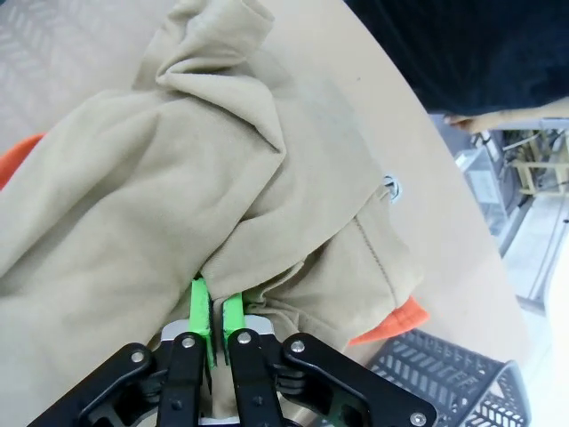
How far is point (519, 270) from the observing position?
5.169 feet

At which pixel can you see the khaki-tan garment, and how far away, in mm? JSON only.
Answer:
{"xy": [133, 205], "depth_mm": 122}

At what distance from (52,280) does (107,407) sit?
77 millimetres

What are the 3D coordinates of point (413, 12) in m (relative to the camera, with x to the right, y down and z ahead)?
(0.147, -0.236, 0.290)

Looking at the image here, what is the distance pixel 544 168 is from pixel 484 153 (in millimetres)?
815

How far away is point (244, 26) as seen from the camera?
0.428 feet

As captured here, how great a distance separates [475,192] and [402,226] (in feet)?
5.324

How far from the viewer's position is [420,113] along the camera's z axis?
11.08 inches

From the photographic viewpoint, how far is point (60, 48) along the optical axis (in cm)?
16.6

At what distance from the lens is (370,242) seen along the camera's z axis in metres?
0.145

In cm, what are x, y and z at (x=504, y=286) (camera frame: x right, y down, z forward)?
(30.9, 9.0, 37.4)

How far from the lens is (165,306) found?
0.130 meters

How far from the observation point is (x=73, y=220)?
12.2cm

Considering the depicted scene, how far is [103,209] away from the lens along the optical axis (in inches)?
4.80

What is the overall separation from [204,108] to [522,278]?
6.730 ft

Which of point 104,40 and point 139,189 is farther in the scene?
point 104,40

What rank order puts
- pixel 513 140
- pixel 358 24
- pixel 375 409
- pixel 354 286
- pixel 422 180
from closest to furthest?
pixel 375 409, pixel 354 286, pixel 358 24, pixel 422 180, pixel 513 140

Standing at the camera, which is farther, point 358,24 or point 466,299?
point 466,299
